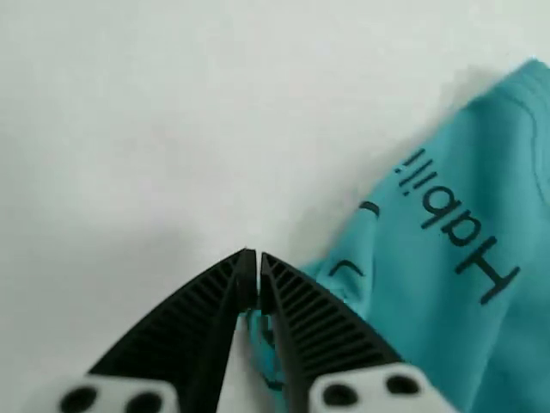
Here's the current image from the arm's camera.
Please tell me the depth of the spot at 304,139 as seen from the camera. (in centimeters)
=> 16.9
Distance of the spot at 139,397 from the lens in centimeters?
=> 7.2
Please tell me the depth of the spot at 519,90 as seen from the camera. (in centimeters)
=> 15.8
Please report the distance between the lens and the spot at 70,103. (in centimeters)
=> 16.9
